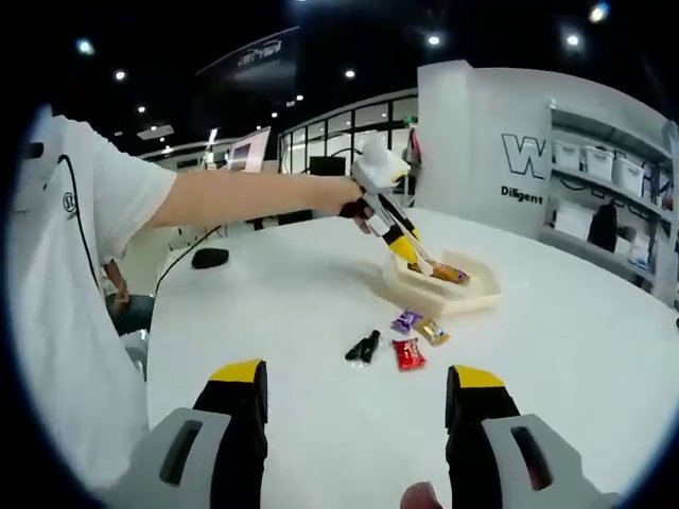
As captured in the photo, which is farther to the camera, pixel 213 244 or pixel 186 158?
pixel 186 158

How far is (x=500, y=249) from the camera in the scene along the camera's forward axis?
57.7 centimetres

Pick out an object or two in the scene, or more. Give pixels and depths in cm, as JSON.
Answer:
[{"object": "black clip", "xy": [362, 347], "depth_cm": 22.9}]

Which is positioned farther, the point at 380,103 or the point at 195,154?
the point at 195,154

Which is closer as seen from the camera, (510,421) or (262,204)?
(510,421)

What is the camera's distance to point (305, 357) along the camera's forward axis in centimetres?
22.1

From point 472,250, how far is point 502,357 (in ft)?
1.33

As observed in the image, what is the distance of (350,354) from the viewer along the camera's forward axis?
0.22 metres

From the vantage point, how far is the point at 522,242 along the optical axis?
0.67m

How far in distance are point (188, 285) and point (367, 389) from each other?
0.38 m

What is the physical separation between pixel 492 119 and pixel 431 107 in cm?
77.0

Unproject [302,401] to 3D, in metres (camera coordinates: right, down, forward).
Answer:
(-0.044, 0.124, 0.170)

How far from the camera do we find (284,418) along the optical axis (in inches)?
5.93

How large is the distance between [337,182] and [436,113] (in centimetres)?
264.4

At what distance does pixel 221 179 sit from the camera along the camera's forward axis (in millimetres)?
275

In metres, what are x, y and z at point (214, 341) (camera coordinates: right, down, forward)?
(-0.170, 0.098, 0.228)

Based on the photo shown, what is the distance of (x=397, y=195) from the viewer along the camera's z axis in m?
2.68

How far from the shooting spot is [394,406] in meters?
0.17
